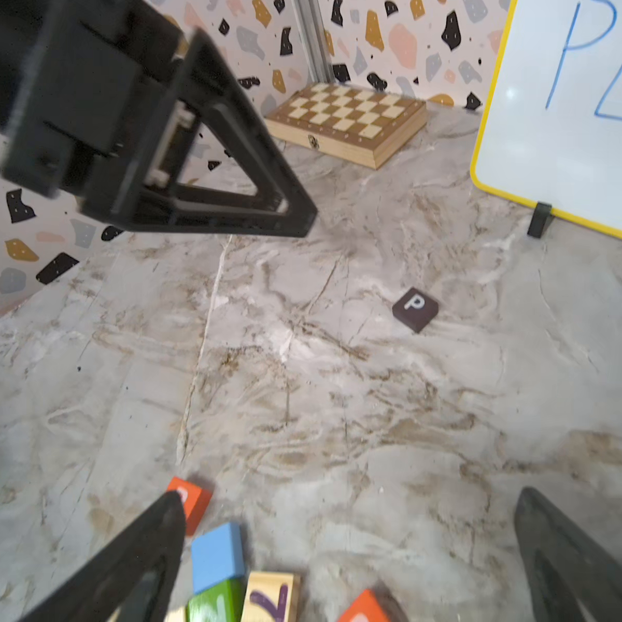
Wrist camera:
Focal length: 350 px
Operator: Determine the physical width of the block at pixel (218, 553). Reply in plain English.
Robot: It's about 3.4 cm across.
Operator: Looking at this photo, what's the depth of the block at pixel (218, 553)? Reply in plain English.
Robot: The depth is 23.1 cm.
